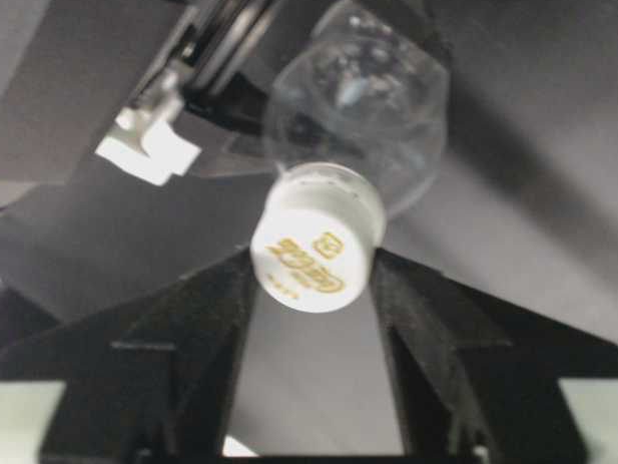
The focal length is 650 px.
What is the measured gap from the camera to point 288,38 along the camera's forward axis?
33.1 centimetres

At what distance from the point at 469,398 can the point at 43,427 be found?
0.176 ft

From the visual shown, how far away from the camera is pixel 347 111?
0.684ft

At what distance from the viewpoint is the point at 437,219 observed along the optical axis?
0.364 meters

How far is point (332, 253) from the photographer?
6.08 inches

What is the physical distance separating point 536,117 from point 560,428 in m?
0.275

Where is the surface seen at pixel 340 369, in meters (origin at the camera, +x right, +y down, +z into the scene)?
(0.021, 0.092, 0.435)

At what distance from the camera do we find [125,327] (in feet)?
0.320

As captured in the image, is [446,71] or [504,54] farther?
[504,54]

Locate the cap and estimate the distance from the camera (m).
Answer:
(319, 237), 0.153 m

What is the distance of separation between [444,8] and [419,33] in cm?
8.6

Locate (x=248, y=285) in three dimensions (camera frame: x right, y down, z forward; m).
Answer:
(-0.014, 0.012, 0.150)

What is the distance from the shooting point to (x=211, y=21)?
226mm

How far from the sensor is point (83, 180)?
401 mm

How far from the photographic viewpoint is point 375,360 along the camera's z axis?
425 mm

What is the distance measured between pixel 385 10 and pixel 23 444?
18.8cm

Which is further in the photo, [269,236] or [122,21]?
[269,236]

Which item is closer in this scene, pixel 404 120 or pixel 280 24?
pixel 404 120
